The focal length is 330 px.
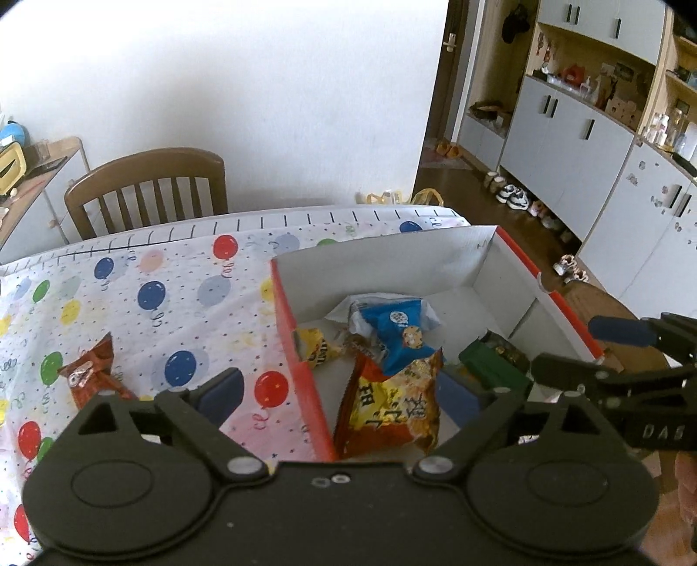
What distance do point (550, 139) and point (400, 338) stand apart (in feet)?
6.787

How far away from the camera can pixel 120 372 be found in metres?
0.296

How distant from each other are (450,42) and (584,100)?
1.292m

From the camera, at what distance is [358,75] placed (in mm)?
878

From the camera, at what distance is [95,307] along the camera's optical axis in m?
0.348

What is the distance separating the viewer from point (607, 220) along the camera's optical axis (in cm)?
132.3

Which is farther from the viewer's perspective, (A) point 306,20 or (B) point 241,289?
(A) point 306,20

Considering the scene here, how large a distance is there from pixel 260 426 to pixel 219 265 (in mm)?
232

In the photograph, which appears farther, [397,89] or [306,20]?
[397,89]

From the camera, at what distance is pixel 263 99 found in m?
0.867

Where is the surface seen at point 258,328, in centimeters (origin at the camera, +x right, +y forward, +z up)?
(-9.4, 35.5, -3.6)

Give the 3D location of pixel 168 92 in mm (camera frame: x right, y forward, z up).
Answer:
(-536, 745, 632)

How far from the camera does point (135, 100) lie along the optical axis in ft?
2.365

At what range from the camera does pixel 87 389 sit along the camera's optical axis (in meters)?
0.234

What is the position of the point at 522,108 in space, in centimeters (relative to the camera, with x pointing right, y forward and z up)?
(123.8, 170.0, 130.0)

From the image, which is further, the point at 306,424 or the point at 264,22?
the point at 264,22

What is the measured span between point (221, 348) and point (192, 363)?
37 mm

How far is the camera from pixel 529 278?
317mm

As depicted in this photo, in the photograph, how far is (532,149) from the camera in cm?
175.3

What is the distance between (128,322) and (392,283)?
1.073 ft

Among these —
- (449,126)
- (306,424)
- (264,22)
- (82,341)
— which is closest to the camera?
(306,424)

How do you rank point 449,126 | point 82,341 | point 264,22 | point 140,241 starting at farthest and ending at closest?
point 449,126 > point 264,22 > point 140,241 > point 82,341

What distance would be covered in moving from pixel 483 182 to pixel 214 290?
238.7 cm
